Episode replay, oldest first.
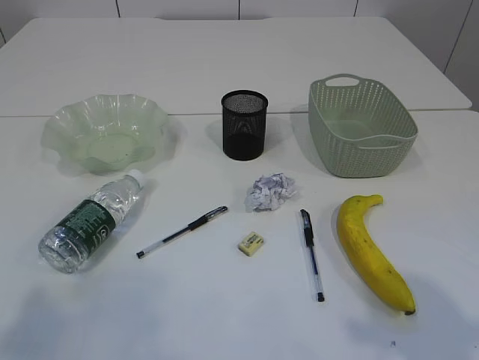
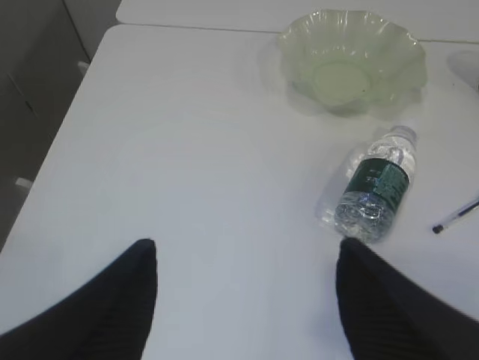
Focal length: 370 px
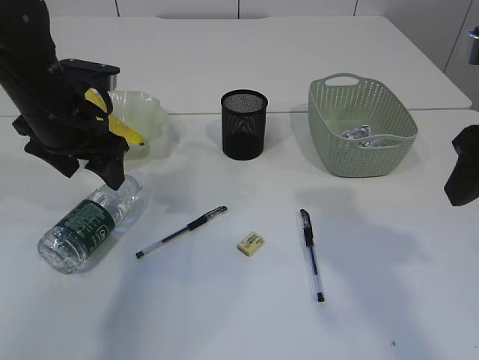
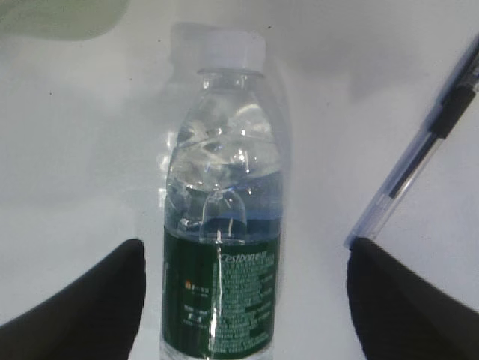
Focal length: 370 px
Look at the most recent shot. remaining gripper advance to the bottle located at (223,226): 41 mm
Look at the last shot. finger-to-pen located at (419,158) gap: 144 mm
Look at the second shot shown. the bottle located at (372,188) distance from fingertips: 309 mm
